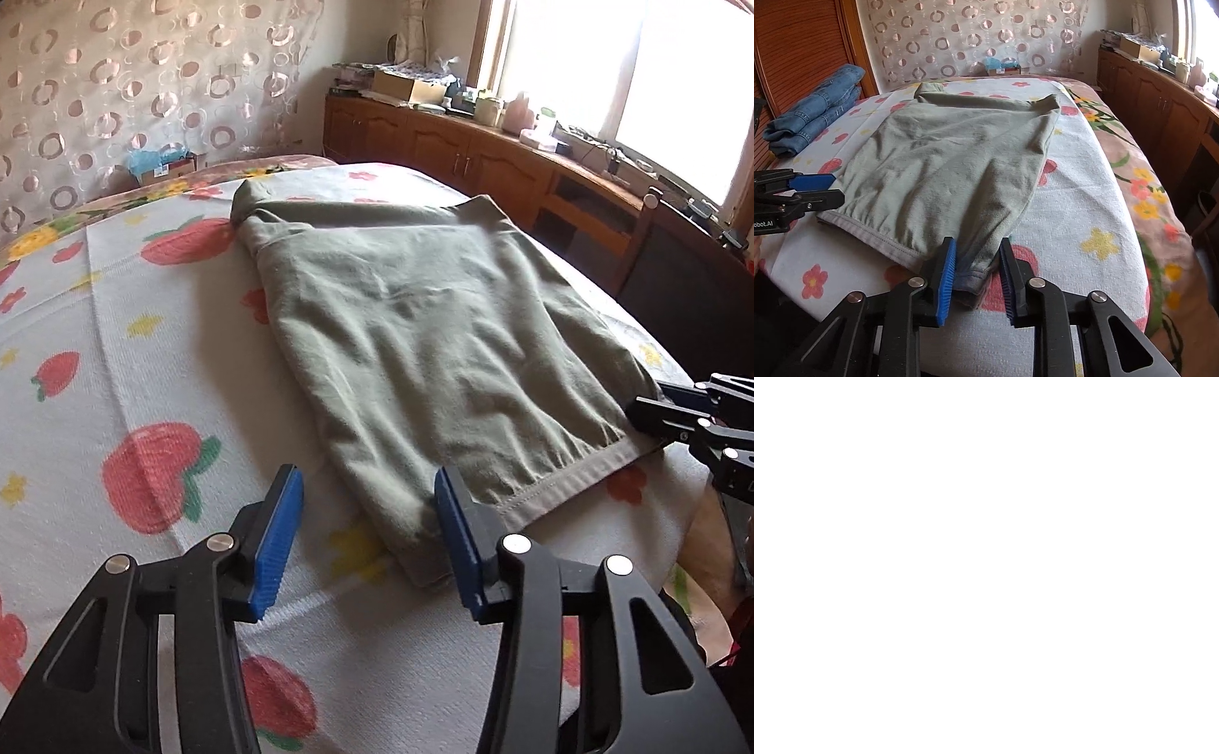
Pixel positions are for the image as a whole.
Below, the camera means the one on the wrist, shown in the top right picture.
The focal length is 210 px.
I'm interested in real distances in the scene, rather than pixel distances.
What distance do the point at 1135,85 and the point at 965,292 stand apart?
1797mm

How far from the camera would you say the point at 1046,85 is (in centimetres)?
41.4

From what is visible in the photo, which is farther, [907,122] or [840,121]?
[840,121]

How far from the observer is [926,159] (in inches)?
8.69

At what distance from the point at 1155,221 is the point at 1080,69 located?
1.971 m

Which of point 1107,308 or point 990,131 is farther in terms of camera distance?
point 990,131

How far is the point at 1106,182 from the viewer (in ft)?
0.670

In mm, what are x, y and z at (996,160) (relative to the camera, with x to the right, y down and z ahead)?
(10, -29, 210)

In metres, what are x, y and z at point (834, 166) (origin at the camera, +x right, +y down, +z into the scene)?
(-0.237, -0.036, 0.263)

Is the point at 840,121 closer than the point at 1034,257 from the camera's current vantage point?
No

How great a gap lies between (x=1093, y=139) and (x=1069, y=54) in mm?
2026

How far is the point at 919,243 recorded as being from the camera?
0.501 ft

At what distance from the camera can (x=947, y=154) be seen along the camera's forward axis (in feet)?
0.737

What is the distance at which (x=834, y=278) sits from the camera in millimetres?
140

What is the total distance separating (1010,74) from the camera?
1.704m

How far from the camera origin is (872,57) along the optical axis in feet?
5.641

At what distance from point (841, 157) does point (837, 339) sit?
0.313 m
